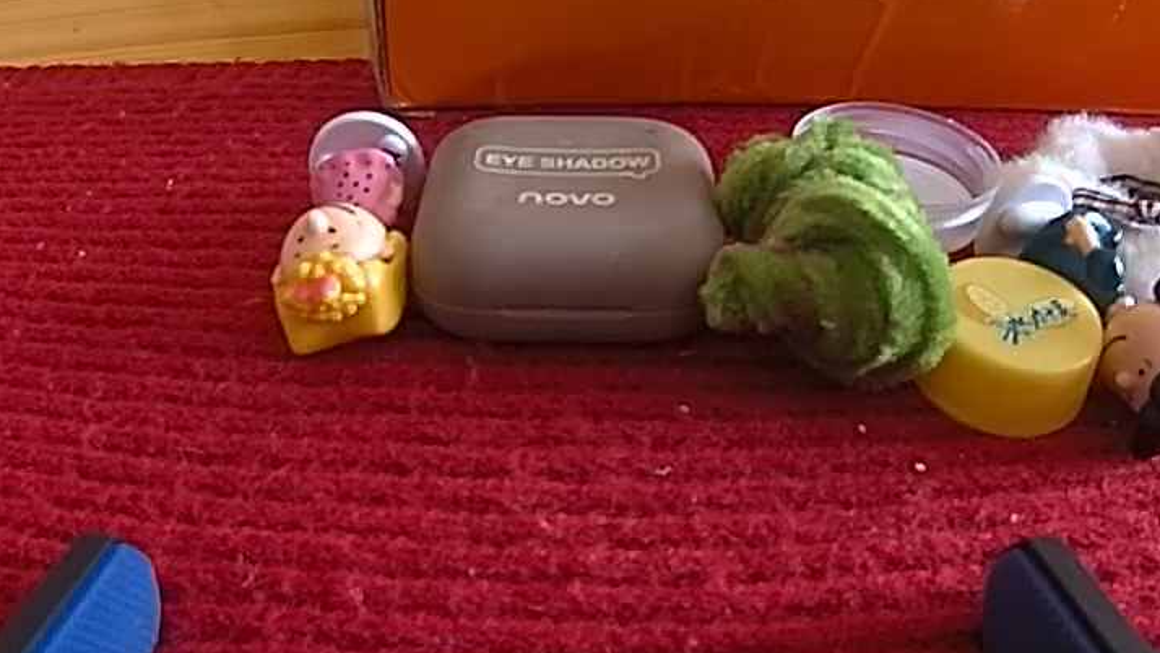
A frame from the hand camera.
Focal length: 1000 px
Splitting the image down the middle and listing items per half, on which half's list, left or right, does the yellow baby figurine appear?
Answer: left
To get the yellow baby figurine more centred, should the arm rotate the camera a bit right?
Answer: no
